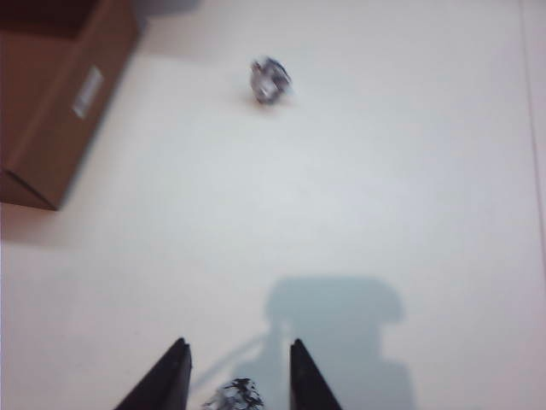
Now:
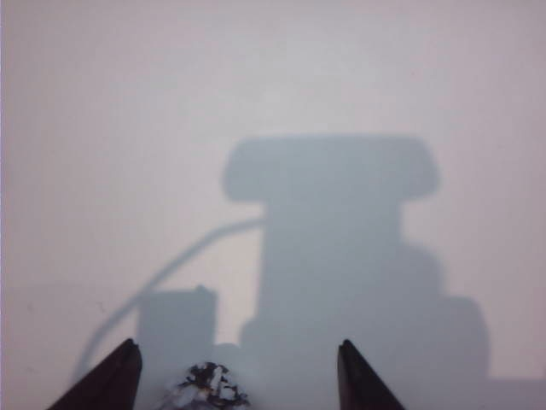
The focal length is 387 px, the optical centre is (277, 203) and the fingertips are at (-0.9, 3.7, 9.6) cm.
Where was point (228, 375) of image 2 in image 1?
[255, 386]
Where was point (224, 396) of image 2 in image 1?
[252, 396]
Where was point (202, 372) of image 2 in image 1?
[242, 380]
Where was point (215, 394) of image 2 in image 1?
[247, 393]
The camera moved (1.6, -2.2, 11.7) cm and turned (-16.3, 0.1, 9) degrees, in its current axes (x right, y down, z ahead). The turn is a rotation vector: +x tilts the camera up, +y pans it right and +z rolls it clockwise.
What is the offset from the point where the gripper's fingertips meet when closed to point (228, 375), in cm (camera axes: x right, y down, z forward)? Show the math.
Match in image 1: (255, 386)
Lens distortion: small
Without the rotation = (255, 386) rotated by (16.3, -0.1, -9) degrees = (274, 266)
Disparity in y = 266 - 375 = -109 px
Pixels from centre = 266 - 203 = 63 px
Depth = (focal length * move down - pixels from centre * move ahead) / disparity = (387 * (-2.2) - 63 * 11.7) / (-109) = (-851.4 - 737.1) / (-109) = -1588.5 / (-109) = 14.6 cm
Right of the camera = (x - centre x) * depth / focal length = (228 - 277) * 14.6 / 387 = -1.8 cm
Down from the camera = (y - centre y) * depth / focal length = (375 - 203) * 14.6 / 387 = 6.5 cm
From the fingertips = (right, down, depth) - fingertips = (-1.8, 6.5, 14.6) - (-0.9, 3.7, 9.6) = (-0.9, 2.8, 5.0) cm
Between the fingers? no
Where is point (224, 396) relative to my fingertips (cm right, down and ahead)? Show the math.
Match in image 1: (252, 396)
Lens distortion: small
Without the rotation = (252, 396) rotated by (16.3, -0.1, -9) degrees = (273, 274)
Disparity in y = 274 - 396 = -122 px
Pixels from centre = 274 - 203 = 71 px
Depth = (focal length * move down - pixels from centre * move ahead) / disparity = (387 * (-2.2) - 71 * 11.7) / (-122) = (-851.4 - 830.7) / (-122) = -1682.1 / (-122) = 13.8 cm
Right of the camera = (x - centre x) * depth / focal length = (224 - 277) * 13.8 / 387 = -1.9 cm
Down from the camera = (y - centre y) * depth / focal length = (396 - 203) * 13.8 / 387 = 6.9 cm
From the fingertips = (right, down, depth) - fingertips = (-1.9, 6.9, 13.8) - (-0.9, 3.7, 9.6) = (-1.0, 3.2, 4.2) cm
Between the fingers? no
